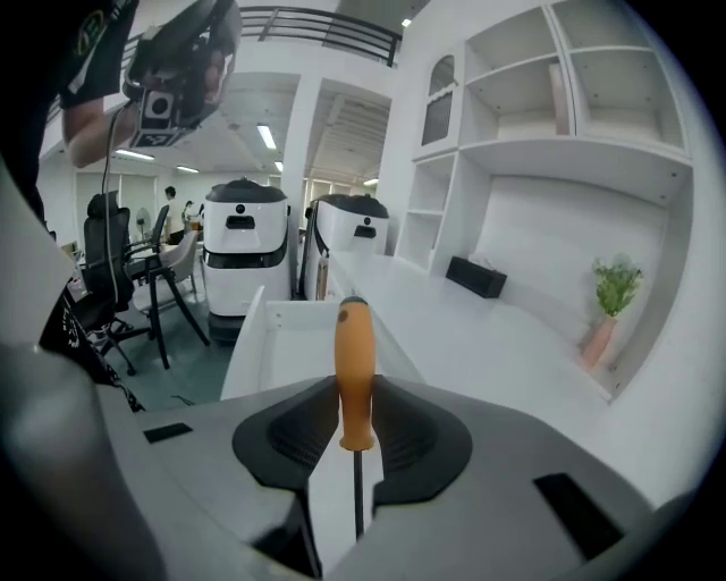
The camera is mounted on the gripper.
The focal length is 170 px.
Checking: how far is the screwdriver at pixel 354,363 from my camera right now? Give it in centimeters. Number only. 10.6
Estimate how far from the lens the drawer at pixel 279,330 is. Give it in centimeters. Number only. 41.2
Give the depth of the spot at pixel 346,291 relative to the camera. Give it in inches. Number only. 21.4
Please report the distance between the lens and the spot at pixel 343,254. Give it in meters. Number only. 0.761
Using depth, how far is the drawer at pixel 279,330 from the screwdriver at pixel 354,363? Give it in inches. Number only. 14.7
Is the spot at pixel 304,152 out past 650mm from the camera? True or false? True
